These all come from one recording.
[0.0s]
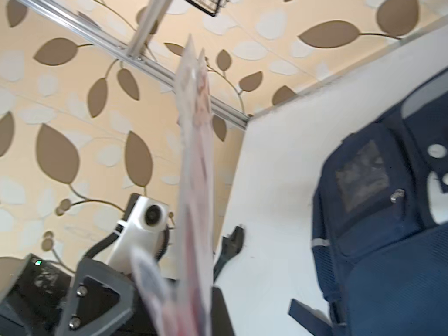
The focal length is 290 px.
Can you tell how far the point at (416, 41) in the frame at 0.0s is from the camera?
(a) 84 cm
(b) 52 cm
(b) 52 cm
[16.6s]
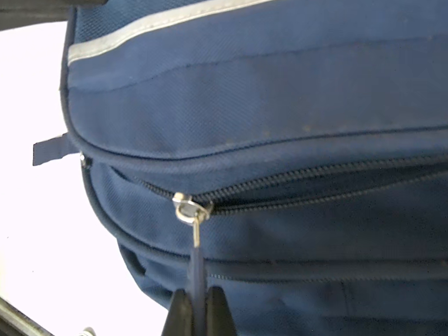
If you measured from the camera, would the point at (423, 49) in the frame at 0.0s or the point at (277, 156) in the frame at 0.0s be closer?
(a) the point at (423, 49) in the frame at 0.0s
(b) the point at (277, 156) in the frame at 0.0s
(a) the point at (423, 49) in the frame at 0.0s
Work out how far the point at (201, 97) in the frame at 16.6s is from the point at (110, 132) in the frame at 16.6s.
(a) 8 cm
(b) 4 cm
(b) 4 cm
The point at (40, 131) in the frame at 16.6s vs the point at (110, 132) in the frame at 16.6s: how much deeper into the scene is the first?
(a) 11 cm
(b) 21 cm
(b) 21 cm
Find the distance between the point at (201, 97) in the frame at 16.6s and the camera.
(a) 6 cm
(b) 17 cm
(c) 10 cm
(c) 10 cm
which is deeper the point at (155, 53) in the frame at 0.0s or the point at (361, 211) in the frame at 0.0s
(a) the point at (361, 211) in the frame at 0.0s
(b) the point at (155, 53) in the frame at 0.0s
(b) the point at (155, 53) in the frame at 0.0s
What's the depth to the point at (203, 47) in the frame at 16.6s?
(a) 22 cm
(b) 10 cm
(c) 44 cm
(b) 10 cm
